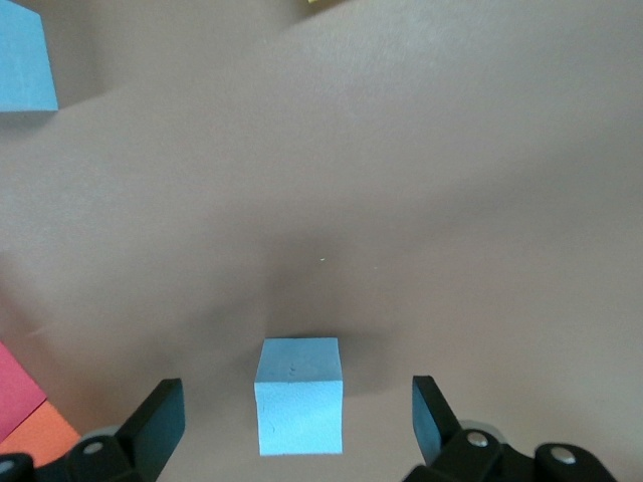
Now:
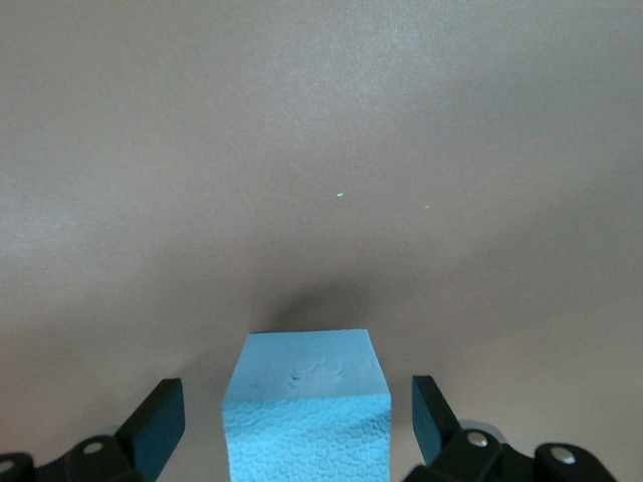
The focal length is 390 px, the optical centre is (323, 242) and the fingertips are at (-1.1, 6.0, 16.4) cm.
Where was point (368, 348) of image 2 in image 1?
[335, 351]
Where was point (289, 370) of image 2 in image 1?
[289, 364]
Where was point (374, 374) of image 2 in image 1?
[336, 368]
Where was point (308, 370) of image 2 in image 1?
[300, 364]
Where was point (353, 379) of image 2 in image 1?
[324, 371]
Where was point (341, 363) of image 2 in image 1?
[318, 360]
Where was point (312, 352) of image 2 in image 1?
[303, 353]
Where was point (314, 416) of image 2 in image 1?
[303, 394]
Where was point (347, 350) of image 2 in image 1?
[323, 352]
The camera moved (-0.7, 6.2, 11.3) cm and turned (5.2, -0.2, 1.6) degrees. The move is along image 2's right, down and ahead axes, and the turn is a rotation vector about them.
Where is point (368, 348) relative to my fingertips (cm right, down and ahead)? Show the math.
Same point in image 1: (335, 351)
Lens distortion: small
Corrected for the turn = (335, 351) rotated by (-5.2, 0.2, -1.6) degrees = (340, 390)
Disparity in y = 390 - 348 = 42 px
Pixels from centre = 390 - 242 = 148 px
Depth = (focal length * move down - pixels from centre * move ahead) / disparity = (390 * 6.2 - 148 * 11.3) / 42 = (2418 - 1672.4) / 42 = 745.6 / 42 = 17.8 cm
Right of the camera = (x - centre x) * depth / focal length = (368 - 323) * 17.8 / 390 = 2.1 cm
Down from the camera = (y - centre y) * depth / focal length = (348 - 242) * 17.8 / 390 = 4.8 cm
From the fingertips = (right, down, depth) - fingertips = (2.1, 4.8, 17.8) - (-1.1, 6.0, 16.4) = (3.2, -1.2, 1.4) cm
Between the fingers? no
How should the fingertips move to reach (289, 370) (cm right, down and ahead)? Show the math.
Same point in image 1: (289, 364)
Lens distortion: small
Corrected for the turn = (289, 364) rotated by (-5.2, 0.2, -1.6) degrees = (293, 405)
Disparity in y = 405 - 370 = 35 px
Pixels from centre = 405 - 242 = 163 px
Depth = (focal length * move down - pixels from centre * move ahead) / disparity = (390 * 6.2 - 163 * 11.3) / 35 = (2418 - 1841.9) / 35 = 576.1 / 35 = 16.5 cm
Right of the camera = (x - centre x) * depth / focal length = (289 - 323) * 16.5 / 390 = -1.4 cm
Down from the camera = (y - centre y) * depth / focal length = (370 - 242) * 16.5 / 390 = 5.4 cm
From the fingertips = (right, down, depth) - fingertips = (-1.4, 5.4, 16.5) - (-1.1, 6.0, 16.4) = (-0.3, -0.6, 0.1) cm
Between the fingers? yes
